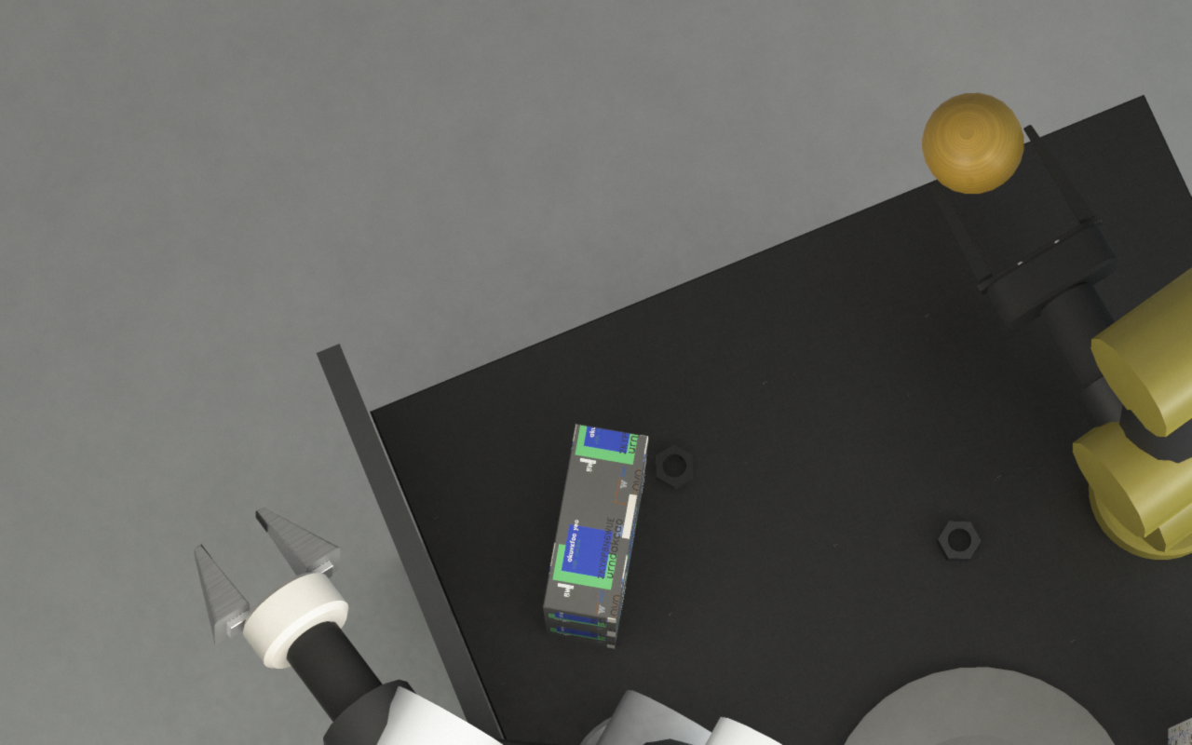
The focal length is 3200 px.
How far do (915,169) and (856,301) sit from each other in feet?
3.14

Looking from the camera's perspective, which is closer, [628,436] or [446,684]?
[628,436]

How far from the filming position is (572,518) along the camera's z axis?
2544 millimetres

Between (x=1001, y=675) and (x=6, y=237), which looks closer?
(x=1001, y=675)

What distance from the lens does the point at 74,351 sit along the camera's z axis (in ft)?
12.10

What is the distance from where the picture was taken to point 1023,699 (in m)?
2.72

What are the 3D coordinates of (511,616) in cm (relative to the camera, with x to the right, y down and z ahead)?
(-7.2, 21.0, 274.8)

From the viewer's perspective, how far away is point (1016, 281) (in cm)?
255.6

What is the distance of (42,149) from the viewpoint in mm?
3735

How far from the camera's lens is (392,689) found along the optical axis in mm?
2415

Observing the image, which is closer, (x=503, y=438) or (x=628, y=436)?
(x=628, y=436)

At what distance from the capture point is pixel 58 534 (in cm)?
364.9

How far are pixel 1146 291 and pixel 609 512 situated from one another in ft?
1.86

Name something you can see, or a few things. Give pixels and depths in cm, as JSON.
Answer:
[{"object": "nut", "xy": [968, 532], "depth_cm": 274.5}]

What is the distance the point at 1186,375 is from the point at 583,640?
1.968 feet

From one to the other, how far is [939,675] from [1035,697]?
84 mm

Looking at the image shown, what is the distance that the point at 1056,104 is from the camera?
3745 millimetres

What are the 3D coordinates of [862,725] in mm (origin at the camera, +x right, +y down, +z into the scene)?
(226, 300, 2711)
